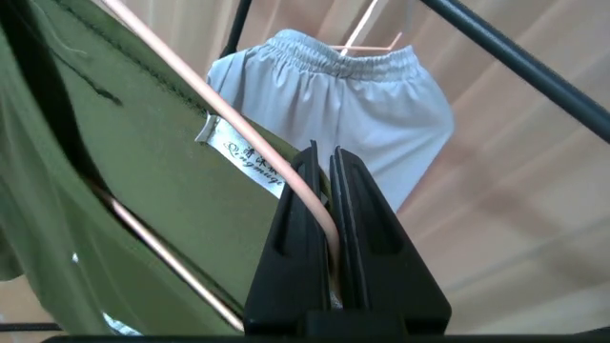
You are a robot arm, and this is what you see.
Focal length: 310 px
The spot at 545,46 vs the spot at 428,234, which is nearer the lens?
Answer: spot at 545,46
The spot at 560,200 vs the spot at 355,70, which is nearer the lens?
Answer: spot at 355,70
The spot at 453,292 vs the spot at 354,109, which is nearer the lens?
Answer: spot at 354,109
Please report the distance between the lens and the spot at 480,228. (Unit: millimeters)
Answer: 741
